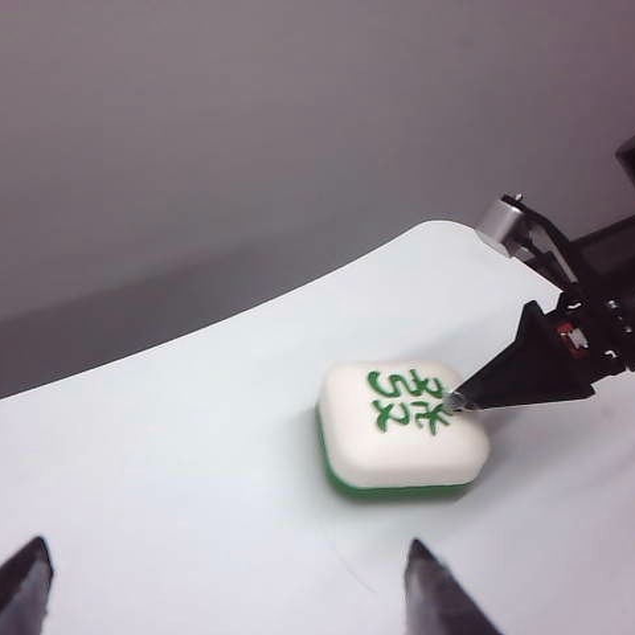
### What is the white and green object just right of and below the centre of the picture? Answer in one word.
Tile

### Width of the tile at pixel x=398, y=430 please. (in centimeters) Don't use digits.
Ten centimetres

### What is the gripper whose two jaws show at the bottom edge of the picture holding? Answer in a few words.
Nothing, its jaws are empty

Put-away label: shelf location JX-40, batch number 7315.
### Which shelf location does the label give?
The label gives shelf location JX-40.

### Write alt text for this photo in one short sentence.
A black robot arm reaches its pointed tip to a white and green tile with green characters on a white surface.

